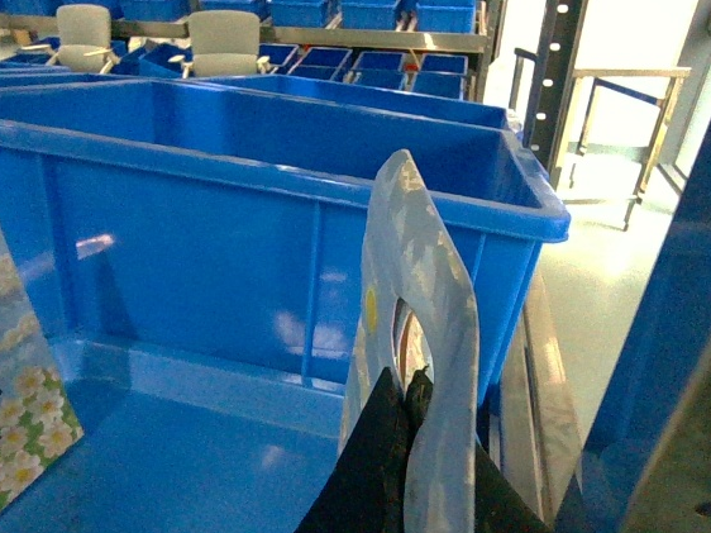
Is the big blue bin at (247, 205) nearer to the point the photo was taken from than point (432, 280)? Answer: No.
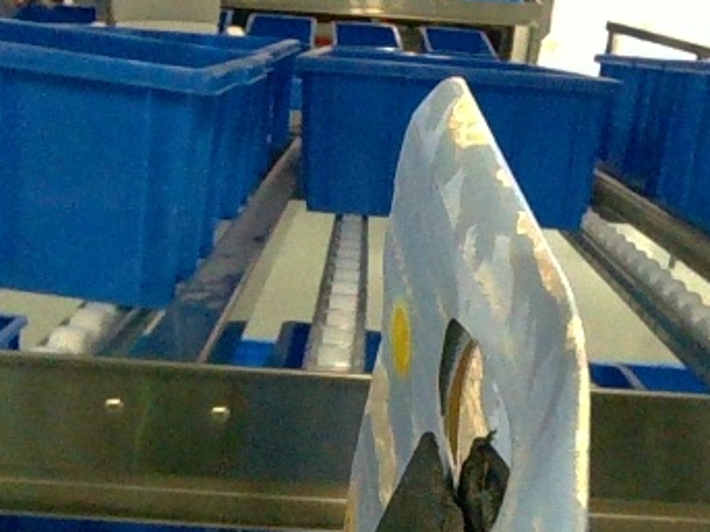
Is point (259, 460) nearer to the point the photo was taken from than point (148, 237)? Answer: Yes.
